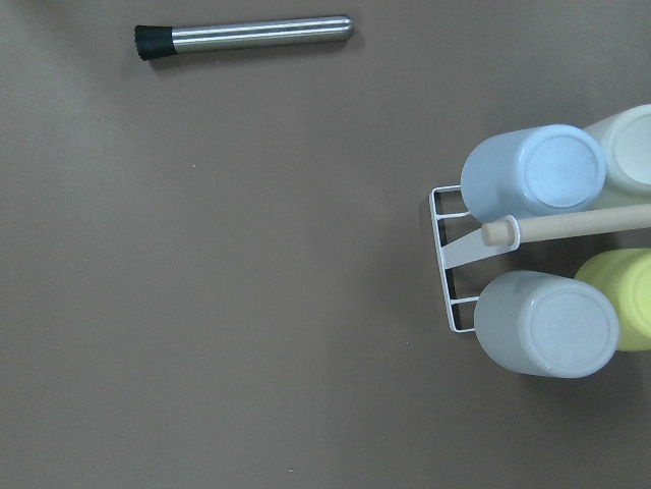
Depth of the spot at (134, 269) from the viewer?
About 439mm
Depth of the spot at (613, 141) from the viewer?
About 291mm
Depth of the spot at (8, 446) from the viewer?
About 419mm
Depth of the spot at (555, 357) from the viewer?
About 272mm
Depth of the spot at (199, 45) from the viewer?
About 453mm
